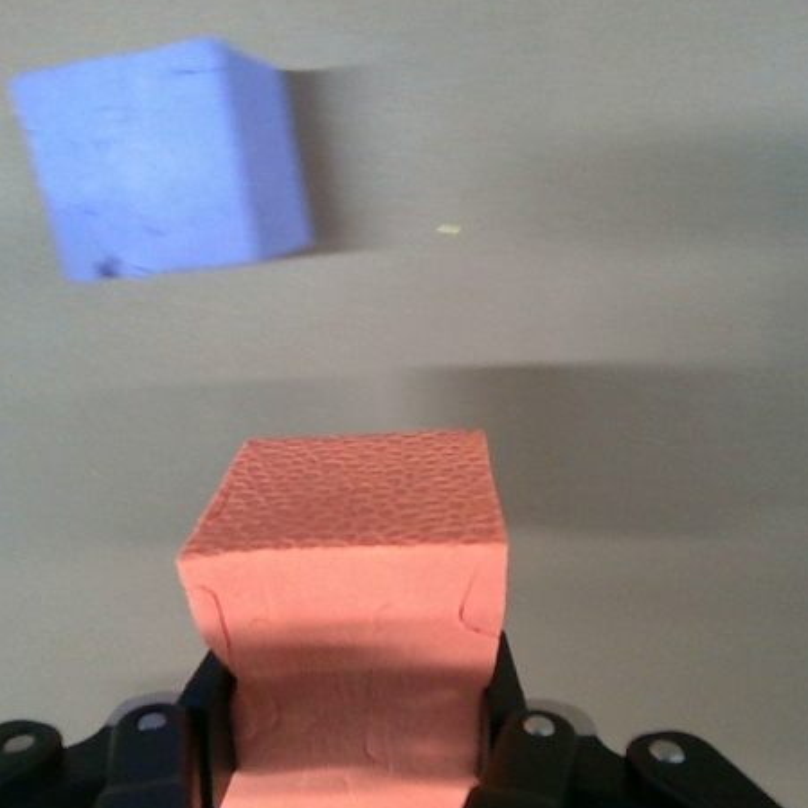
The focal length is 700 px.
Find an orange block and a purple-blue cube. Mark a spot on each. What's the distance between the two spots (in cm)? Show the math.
Orange block: at (342, 560), depth ≈ 12.4 cm
Purple-blue cube: at (162, 148), depth ≈ 18.8 cm
Gap in the image plane ≈ 11.3 cm
Depth gap = 18.8 - 12.4 = 6.4 cm
Distance = √(gap in the image plane² + depth gap²) = √(11.3² + 6.4²) = 13.0 cm
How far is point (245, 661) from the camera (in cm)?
13.2
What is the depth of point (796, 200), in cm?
22.6
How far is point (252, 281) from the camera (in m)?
0.260
